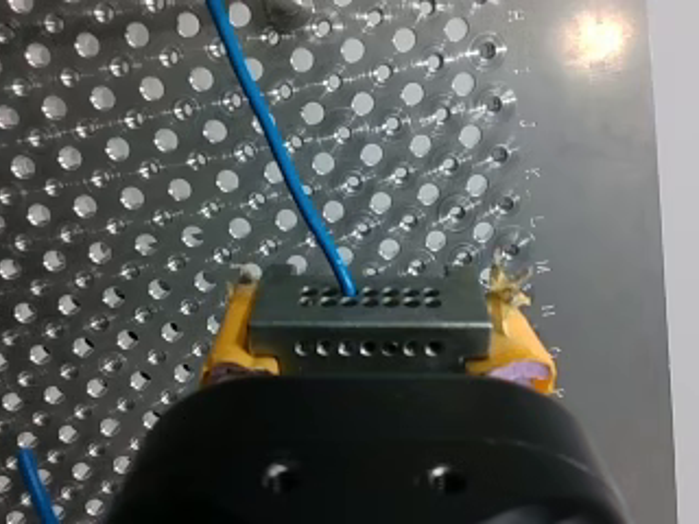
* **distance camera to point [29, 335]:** 0.297 m.
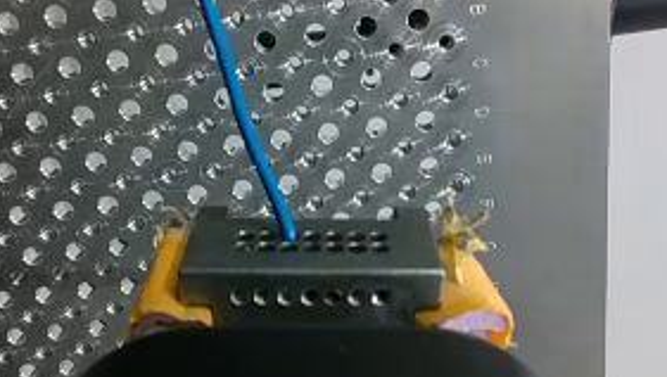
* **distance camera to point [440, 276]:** 0.122 m.
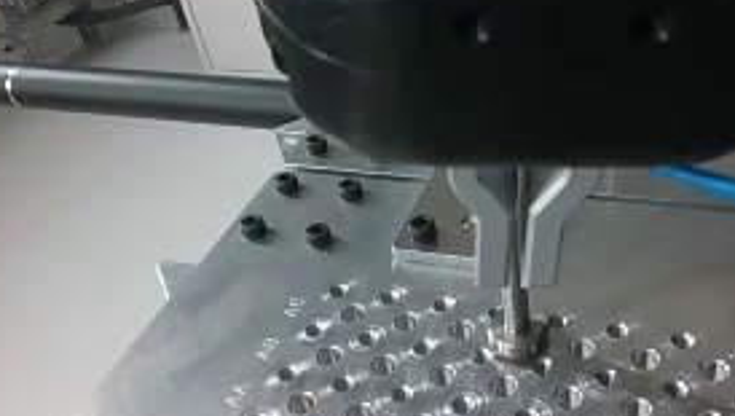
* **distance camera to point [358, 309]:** 0.288 m.
